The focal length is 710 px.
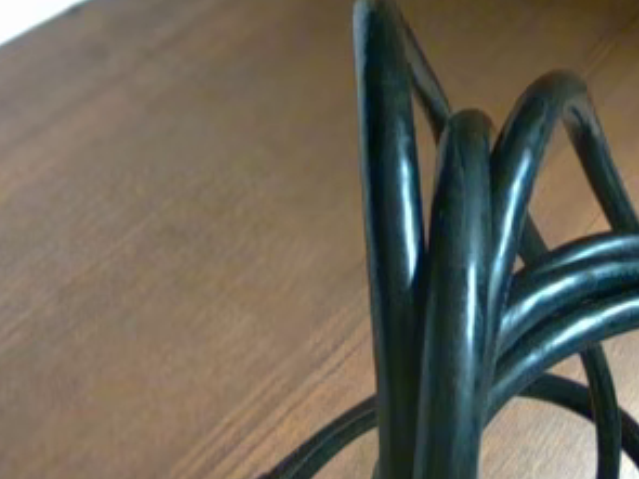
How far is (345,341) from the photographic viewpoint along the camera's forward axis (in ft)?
1.505

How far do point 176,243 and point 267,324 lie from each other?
3.70 inches

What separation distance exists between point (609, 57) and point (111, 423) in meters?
0.547

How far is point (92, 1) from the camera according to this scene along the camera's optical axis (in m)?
0.698

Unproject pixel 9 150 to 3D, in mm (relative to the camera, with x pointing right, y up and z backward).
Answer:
(-230, 66, -570)

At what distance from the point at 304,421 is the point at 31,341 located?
17.9 cm

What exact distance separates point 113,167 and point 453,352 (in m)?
0.524

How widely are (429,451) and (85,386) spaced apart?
1.337 ft

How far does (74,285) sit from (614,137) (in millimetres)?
443

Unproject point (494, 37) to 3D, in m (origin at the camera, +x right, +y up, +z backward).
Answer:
(0.170, 0.194, -0.674)

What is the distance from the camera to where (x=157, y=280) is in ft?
1.612

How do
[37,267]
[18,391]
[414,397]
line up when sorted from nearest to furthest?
[414,397]
[18,391]
[37,267]

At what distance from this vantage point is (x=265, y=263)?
500 millimetres

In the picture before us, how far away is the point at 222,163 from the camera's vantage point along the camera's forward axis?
1.843ft

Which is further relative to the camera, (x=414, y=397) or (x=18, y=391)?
(x=18, y=391)

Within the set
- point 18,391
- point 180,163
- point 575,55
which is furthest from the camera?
point 575,55

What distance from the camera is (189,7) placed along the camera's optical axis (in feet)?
2.279

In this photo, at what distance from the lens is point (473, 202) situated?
7.0 centimetres

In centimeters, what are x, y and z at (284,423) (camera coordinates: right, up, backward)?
(-2.0, -11.1, -42.3)

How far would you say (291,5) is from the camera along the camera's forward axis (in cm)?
70.0

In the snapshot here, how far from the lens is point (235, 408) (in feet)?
1.409

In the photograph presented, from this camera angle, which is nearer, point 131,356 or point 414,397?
point 414,397

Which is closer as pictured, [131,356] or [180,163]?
[131,356]
